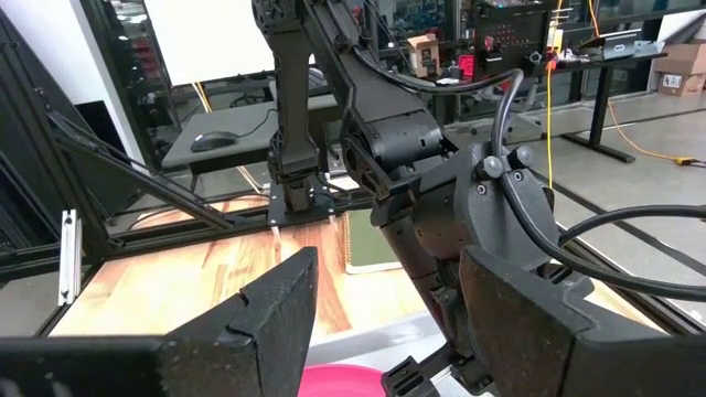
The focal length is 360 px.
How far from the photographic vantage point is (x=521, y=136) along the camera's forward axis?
3.31 metres

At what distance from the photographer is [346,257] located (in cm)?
54.3

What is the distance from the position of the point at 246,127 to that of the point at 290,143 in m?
0.53

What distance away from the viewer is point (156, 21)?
263.7 centimetres

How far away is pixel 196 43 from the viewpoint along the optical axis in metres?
2.71

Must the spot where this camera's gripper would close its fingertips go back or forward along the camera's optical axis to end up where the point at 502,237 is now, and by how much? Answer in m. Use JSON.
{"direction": "forward", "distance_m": 0.084}

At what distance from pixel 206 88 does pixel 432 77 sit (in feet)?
5.84

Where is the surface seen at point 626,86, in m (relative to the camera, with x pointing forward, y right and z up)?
(3.901, 2.925, 1.234)

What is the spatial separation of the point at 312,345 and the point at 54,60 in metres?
3.40

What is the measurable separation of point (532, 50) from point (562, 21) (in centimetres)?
32.8

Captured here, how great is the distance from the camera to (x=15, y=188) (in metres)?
2.14

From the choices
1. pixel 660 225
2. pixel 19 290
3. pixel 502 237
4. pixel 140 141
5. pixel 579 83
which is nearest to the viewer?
pixel 502 237

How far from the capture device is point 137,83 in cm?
306.2

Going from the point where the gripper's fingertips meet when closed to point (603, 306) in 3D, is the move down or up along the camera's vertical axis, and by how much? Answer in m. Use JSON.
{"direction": "down", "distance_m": 0.107}

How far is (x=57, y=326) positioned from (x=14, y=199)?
241.9cm

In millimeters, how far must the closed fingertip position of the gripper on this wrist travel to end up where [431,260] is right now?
162

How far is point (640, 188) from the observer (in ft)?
7.48

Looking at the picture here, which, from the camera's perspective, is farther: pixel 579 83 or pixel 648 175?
pixel 579 83

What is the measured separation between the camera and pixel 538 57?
207.7 centimetres

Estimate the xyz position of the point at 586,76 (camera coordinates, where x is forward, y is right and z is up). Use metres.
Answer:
(3.558, 2.268, 1.223)

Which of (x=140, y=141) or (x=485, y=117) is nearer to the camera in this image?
(x=140, y=141)

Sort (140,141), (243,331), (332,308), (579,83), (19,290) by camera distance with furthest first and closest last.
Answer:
(579,83), (140,141), (19,290), (332,308), (243,331)

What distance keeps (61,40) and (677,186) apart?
14.390 ft

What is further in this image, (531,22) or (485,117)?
(485,117)

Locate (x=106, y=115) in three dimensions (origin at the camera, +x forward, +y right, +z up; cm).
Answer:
(288.3, -205.6, 67.9)

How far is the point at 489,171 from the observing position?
19.6 cm

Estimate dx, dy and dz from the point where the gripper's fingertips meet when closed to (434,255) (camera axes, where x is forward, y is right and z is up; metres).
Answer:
(0.122, 0.037, -0.018)
